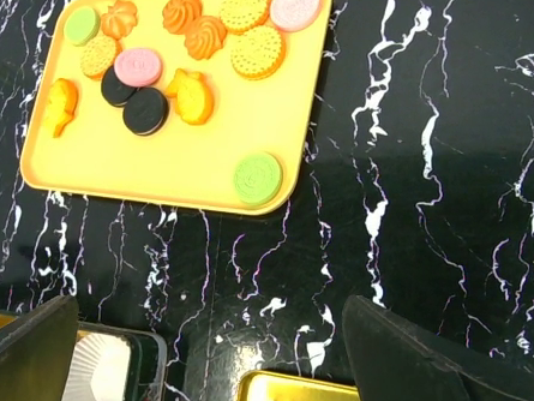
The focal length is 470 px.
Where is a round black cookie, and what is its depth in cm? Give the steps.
Location: (145, 112)
Endpoints: (129, 129), (163, 95)
Size in the image = sqrt((163 - 129)**2 + (129 - 95)**2) = 48 px
Actual size ~ 4.6 cm
Distance from the camera = focal length * actual size / size in the image = 470 * 4.6 / 48 = 45.0 cm
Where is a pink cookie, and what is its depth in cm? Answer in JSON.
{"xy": [295, 7], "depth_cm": 40.1}
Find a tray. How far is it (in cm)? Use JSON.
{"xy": [183, 163], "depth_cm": 43.0}
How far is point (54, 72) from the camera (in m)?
0.520
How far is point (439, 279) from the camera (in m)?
0.326
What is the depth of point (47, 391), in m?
0.122
